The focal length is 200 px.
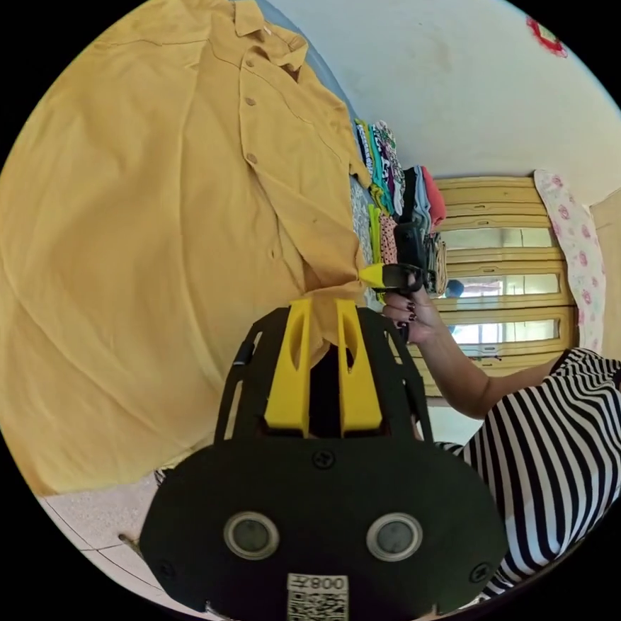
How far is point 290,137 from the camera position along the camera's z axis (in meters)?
0.26

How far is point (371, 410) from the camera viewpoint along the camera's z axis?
6.4 cm

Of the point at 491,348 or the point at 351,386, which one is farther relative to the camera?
the point at 491,348

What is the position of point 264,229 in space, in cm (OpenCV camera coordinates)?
(-5.6, -9.6, 22.2)

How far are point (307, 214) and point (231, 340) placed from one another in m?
0.19

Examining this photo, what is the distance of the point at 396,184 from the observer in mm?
669

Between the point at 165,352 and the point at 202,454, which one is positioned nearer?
the point at 202,454

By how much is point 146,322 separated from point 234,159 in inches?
7.57

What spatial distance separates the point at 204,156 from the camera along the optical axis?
14.8 cm

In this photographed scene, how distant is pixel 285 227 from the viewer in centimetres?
24.7

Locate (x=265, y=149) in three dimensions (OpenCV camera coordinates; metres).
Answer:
(-0.066, -0.222, 0.218)

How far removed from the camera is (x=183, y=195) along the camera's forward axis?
0.14 metres

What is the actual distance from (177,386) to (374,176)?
36.08 inches

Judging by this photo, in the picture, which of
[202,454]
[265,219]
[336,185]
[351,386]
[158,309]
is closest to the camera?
[202,454]

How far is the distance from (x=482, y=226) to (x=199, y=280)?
1895 millimetres

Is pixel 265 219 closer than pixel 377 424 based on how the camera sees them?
No

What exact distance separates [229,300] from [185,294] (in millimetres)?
45

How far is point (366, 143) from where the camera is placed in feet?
2.28

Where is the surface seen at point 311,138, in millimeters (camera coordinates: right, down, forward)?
(-5, -350, 315)

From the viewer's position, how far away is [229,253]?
18.3 cm

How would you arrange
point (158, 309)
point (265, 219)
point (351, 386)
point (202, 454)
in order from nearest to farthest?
point (202, 454) < point (351, 386) < point (158, 309) < point (265, 219)

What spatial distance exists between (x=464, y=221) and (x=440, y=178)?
475mm
